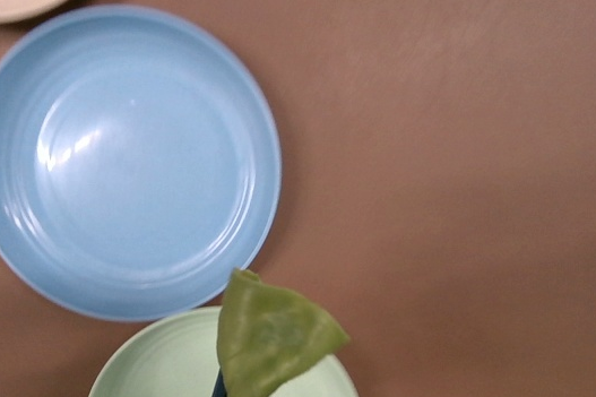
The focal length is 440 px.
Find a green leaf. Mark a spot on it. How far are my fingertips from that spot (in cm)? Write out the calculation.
Where the fingertips would meet: at (241, 387), depth ~ 16.4 cm
Green leaf: at (274, 334), depth ~ 13.0 cm
Forward = object depth - fingertip depth = 13.0 - 16.4 = -3.4 cm
Right of the fingertips ~ 1.2 cm
Down from the fingertips ~ -2.8 cm
Distance = sqrt(forward**2 + right**2 + down**2) = sqrt((-3.4)**2 + 1.2**2 + (-2.8)**2) = 4.6 cm
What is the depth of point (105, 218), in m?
0.301
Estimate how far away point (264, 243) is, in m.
0.308
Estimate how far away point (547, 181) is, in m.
0.308
